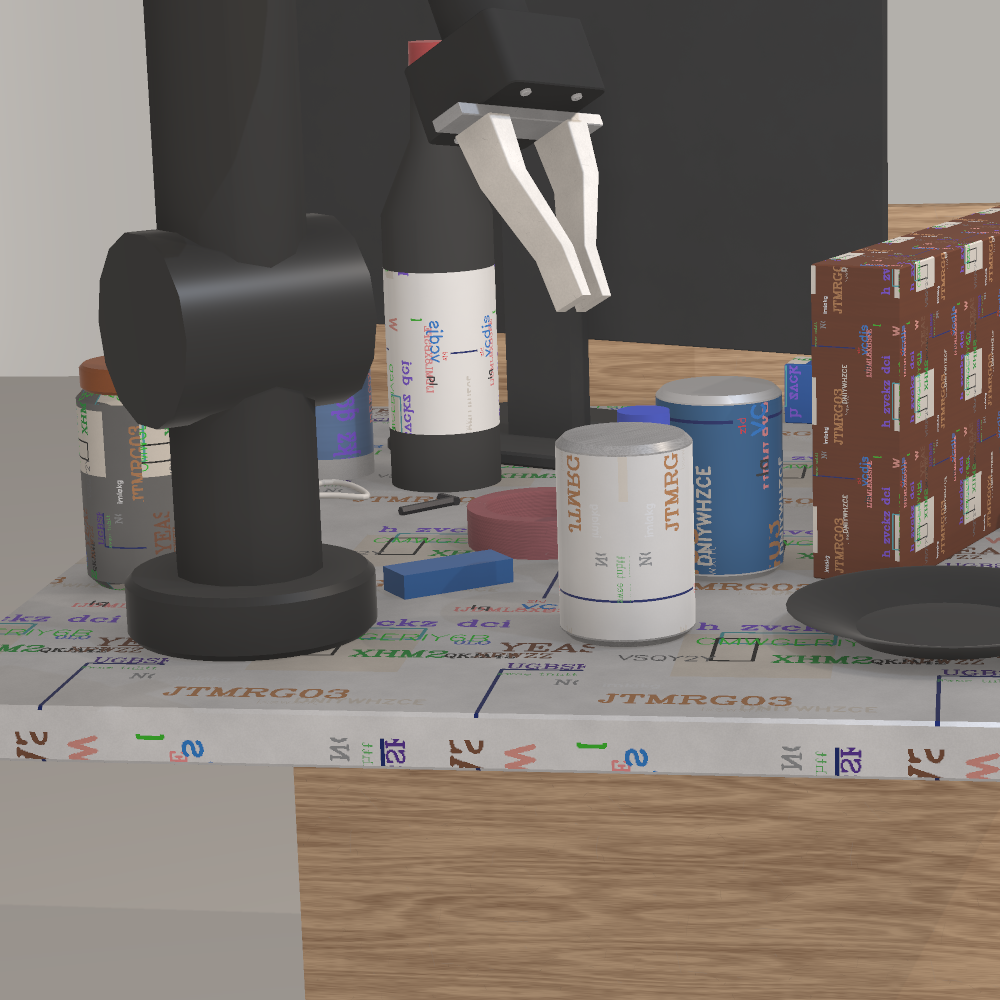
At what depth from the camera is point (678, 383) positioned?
1.615 meters

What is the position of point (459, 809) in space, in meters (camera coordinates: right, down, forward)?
(-0.034, 0.258, 2.277)

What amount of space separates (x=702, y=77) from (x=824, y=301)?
14.66 inches

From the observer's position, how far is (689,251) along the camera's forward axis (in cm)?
191.2

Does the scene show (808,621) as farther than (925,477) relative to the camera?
No

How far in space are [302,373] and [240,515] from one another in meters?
0.084

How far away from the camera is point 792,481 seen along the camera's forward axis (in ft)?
6.083

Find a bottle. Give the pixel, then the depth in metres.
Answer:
(440, 319), 1.830 metres

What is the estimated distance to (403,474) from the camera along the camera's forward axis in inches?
73.48

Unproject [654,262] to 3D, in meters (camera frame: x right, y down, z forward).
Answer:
(0.109, -0.168, 1.930)

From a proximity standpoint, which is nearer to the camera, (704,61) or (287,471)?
(287,471)

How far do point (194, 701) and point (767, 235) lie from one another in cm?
65.7

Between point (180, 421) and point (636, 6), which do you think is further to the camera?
point (636, 6)

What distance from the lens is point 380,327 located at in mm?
2197

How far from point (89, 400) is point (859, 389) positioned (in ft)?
1.466

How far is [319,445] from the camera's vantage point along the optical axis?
74.81 inches

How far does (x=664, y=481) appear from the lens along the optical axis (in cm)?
144.5

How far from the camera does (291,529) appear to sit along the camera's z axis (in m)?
1.482
